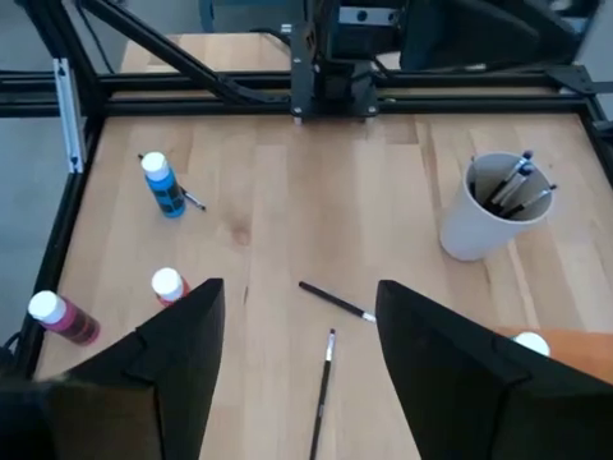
Turned a quarter turn counterclockwise, would the white cup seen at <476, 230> sit above the red paint bottle seen at <65, 320> in the picture? Format: JSON -> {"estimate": "yes"}
Consider two statements: the white cup is to the right of the red paint bottle seen at <65, 320>, and the white cup is to the left of the red paint bottle seen at <65, 320>. Which statement holds, the second claim or the first claim? Format: JSON -> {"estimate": "the first claim"}
